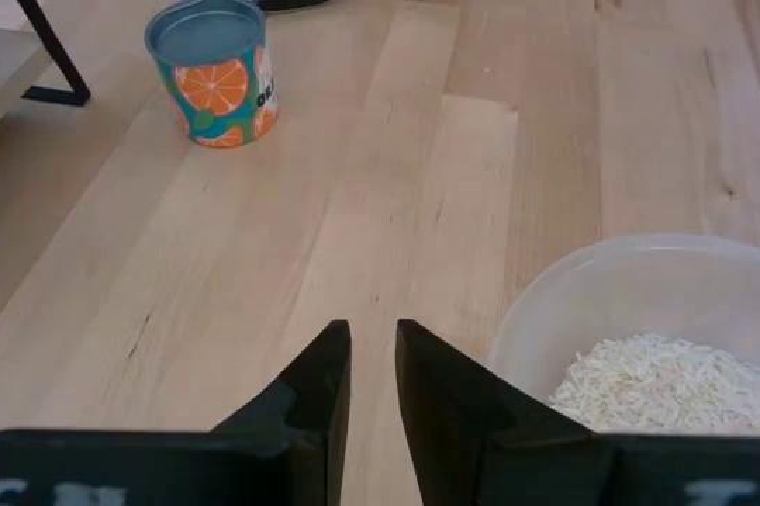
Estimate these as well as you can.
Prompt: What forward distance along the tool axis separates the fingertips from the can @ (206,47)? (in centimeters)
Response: 17.5

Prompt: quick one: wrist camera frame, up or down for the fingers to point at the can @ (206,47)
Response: up

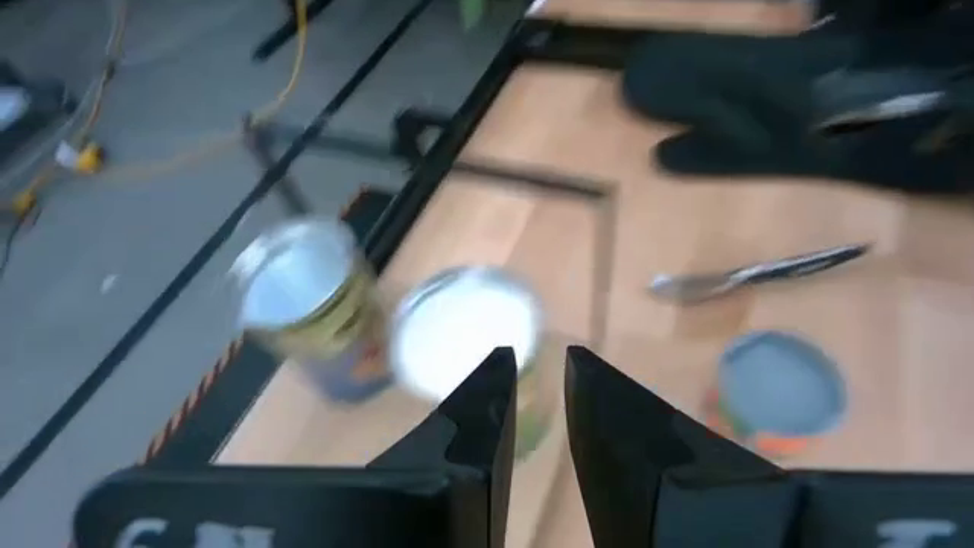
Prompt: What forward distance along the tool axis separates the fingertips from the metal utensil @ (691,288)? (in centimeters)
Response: 24.8

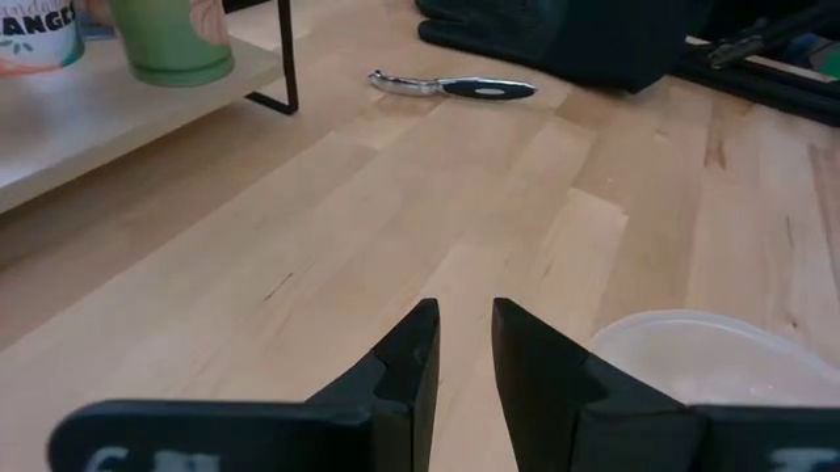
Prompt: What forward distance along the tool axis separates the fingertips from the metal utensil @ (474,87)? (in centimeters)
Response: 33.1

